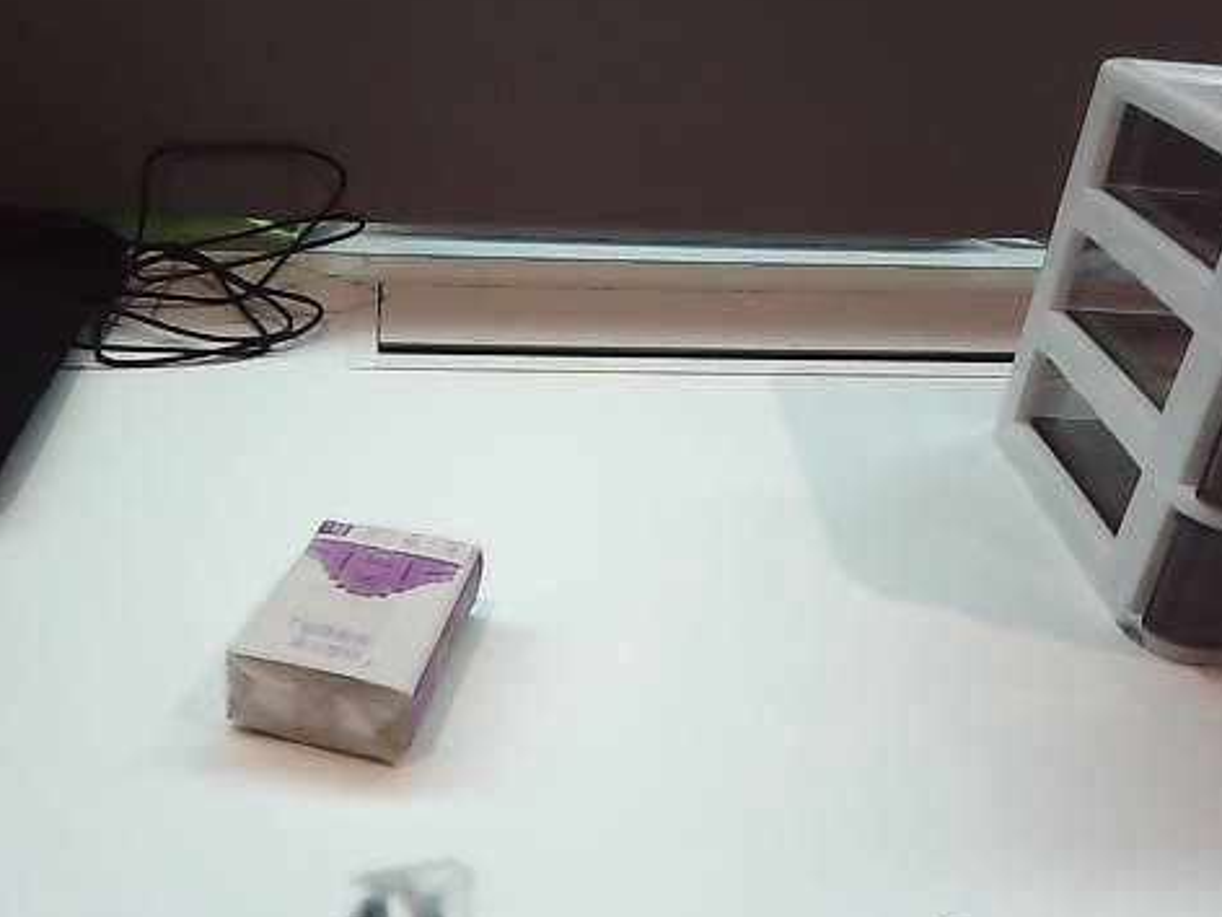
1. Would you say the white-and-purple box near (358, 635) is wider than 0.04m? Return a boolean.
True
